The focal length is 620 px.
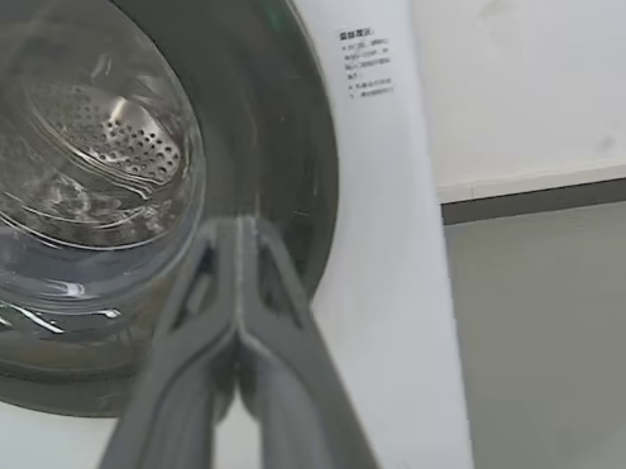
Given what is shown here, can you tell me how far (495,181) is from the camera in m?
1.107

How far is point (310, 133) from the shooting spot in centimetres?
40.0

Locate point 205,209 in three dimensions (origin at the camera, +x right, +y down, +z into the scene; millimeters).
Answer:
(-83, -20, 473)

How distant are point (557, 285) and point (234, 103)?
70.5 cm

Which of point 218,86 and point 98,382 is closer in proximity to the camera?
point 218,86

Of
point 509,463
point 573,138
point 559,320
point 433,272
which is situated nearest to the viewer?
point 433,272

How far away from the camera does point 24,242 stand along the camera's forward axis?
1.946 feet

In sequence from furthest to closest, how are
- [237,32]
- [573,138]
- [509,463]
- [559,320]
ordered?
[573,138] > [559,320] > [509,463] > [237,32]

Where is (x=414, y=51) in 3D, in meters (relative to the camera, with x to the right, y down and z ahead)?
(0.064, -0.120, 0.414)

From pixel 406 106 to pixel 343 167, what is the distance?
6.2cm

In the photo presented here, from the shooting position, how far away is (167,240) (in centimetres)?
54.7

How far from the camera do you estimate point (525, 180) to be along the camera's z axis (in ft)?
3.606

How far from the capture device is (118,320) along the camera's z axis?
54.2cm

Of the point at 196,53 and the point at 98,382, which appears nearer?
the point at 196,53

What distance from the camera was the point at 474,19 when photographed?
38.11 inches

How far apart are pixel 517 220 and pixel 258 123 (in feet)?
2.659

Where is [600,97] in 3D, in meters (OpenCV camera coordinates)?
(0.438, -0.214, 1.024)

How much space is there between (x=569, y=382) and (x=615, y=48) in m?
0.507

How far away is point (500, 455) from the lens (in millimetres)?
742

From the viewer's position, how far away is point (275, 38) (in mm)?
370

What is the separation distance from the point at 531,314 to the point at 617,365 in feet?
0.438

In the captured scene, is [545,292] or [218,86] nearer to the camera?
[218,86]

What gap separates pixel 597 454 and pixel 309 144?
0.529 metres
